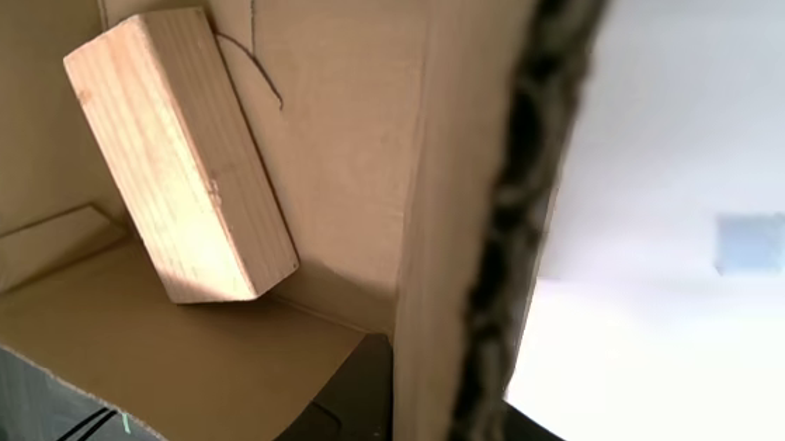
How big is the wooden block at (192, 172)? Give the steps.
Physical span: about 12.2 cm
Edges: (126, 21), (248, 297)
Span in the image = sqrt((248 - 126)^2 + (297 - 21)^2) = 302 px
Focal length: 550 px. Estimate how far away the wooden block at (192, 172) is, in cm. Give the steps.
Distance = focal length * physical span / span in the image = 550 * 12.2 / 302 = 22.2 cm
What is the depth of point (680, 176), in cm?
18.0
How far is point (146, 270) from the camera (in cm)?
30.1
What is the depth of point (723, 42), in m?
0.162
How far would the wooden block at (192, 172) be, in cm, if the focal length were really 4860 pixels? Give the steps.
Distance = focal length * physical span / span in the image = 4860 * 12.2 / 302 = 196.3 cm
